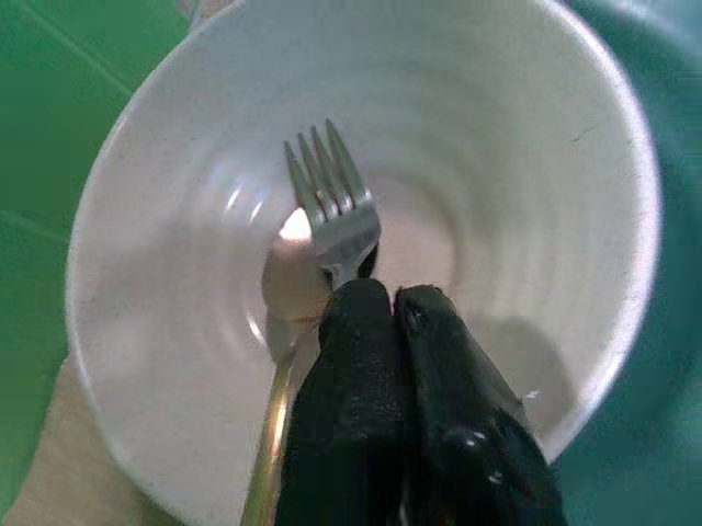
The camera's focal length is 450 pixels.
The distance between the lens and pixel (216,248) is 6.9 in.
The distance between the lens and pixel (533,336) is 4.4 in.
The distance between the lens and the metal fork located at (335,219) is 6.6 in.
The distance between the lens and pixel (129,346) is 5.8 in.
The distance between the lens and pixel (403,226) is 6.4 in.
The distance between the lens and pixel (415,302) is 3.3 in.
